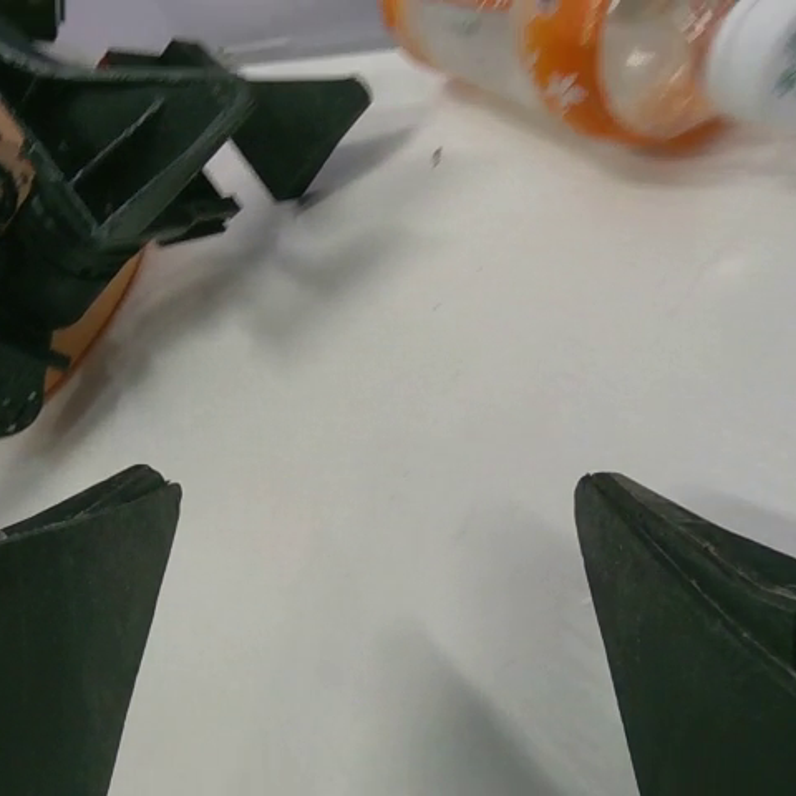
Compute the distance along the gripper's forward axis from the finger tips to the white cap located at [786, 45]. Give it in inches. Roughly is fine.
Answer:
3 in
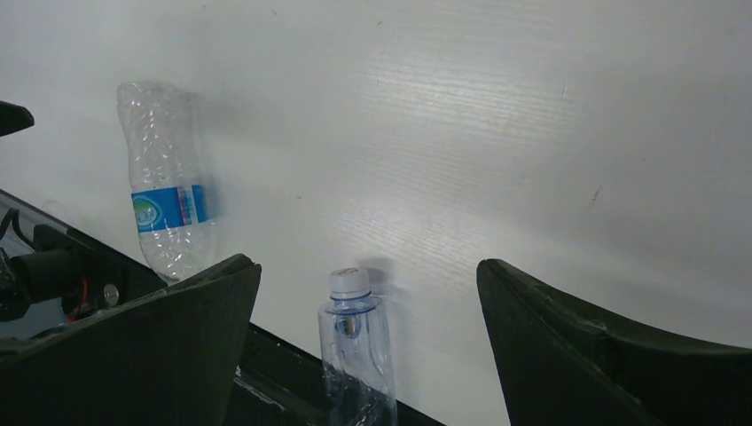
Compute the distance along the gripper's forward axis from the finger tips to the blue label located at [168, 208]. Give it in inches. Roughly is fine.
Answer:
6 in
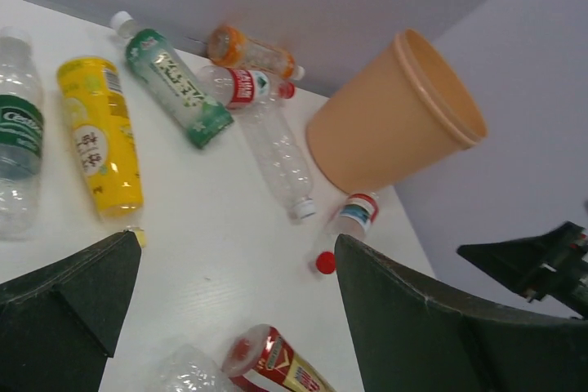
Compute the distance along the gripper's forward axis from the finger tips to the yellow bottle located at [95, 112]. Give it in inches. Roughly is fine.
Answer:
9 in
